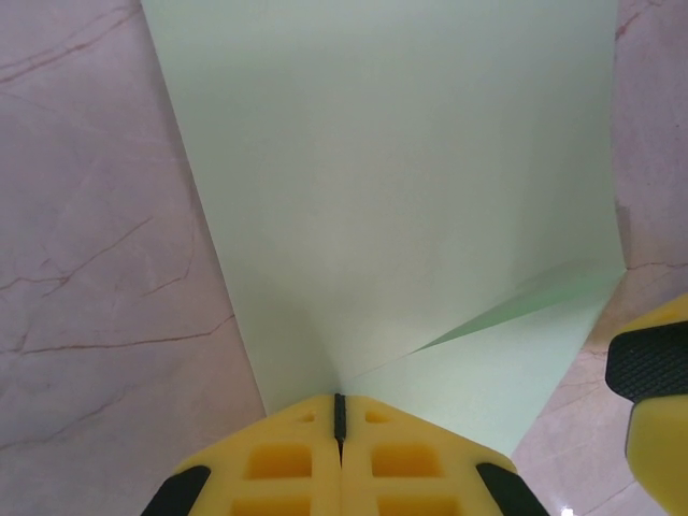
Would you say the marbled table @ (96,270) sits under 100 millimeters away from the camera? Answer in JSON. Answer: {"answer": true}
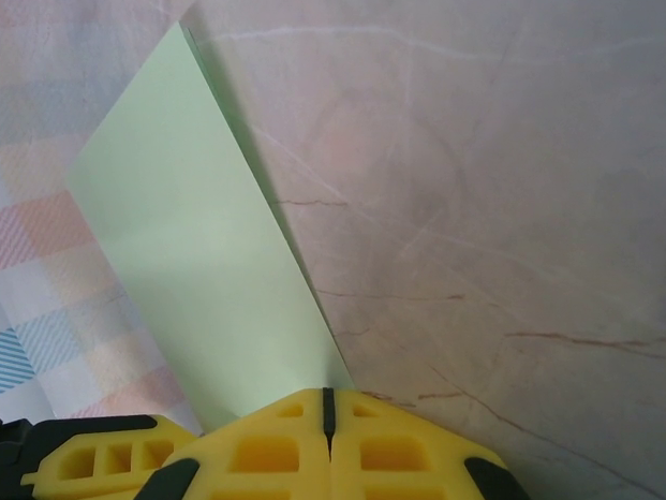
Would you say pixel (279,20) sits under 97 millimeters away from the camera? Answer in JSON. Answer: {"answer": true}
